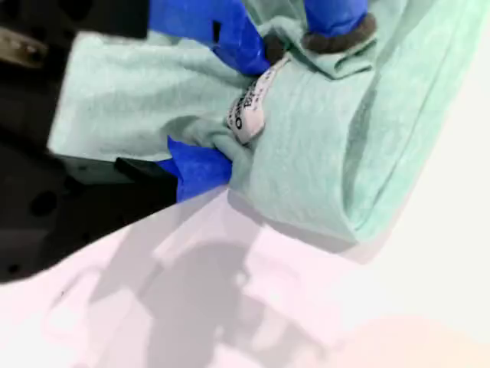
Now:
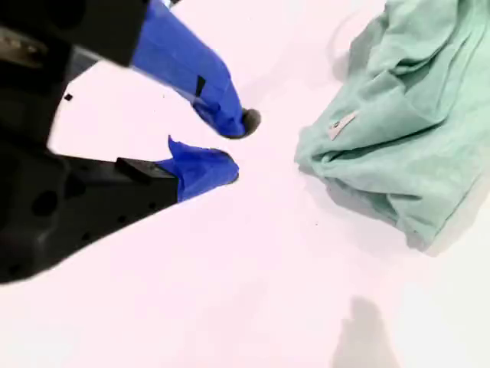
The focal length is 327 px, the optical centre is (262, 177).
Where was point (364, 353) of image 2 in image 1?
out of view
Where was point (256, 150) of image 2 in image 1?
out of view
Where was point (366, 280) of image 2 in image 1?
out of view
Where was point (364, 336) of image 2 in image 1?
out of view
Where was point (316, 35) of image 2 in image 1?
out of view
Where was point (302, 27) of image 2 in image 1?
out of view
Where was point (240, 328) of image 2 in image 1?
out of view
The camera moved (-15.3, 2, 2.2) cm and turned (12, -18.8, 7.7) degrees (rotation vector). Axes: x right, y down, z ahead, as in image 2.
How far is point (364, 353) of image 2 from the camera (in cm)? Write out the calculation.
In image 1: out of view, so can't triangulate
Depth ≈ 17.0 cm
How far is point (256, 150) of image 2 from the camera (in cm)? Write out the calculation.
In image 1: out of view, so can't triangulate
Depth ≈ 31.2 cm
